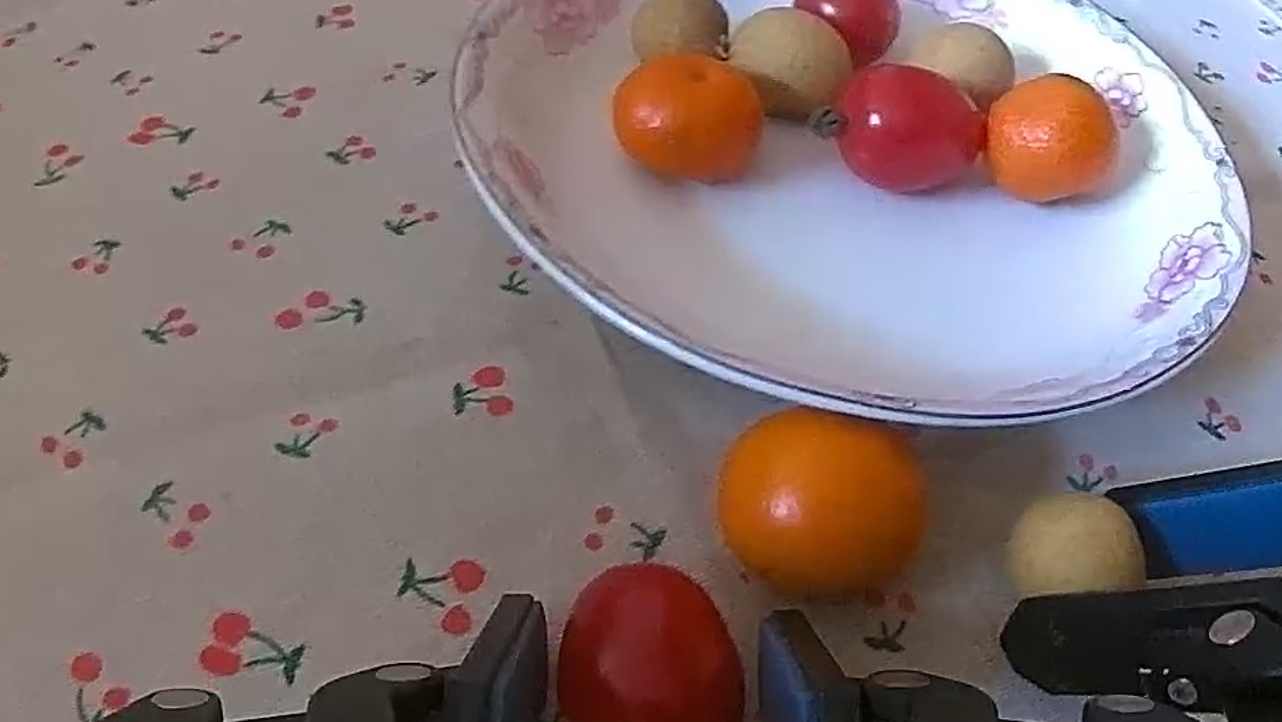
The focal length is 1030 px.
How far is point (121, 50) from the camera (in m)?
0.265
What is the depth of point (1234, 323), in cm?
23.1
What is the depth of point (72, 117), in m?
0.244
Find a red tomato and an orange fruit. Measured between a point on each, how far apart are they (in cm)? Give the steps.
Red tomato: at (650, 685), depth ≈ 14.4 cm
Orange fruit: at (818, 499), depth ≈ 15.9 cm
Difference in the image plane ≈ 3.6 cm
Depth difference = 15.9 − 14.4 = 1.5 cm
Total distance = √(difference in the image plane² + depth difference²) = √(3.6² + 1.5²) = 3.9 cm
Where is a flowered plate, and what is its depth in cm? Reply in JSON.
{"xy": [796, 281], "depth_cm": 21.8}
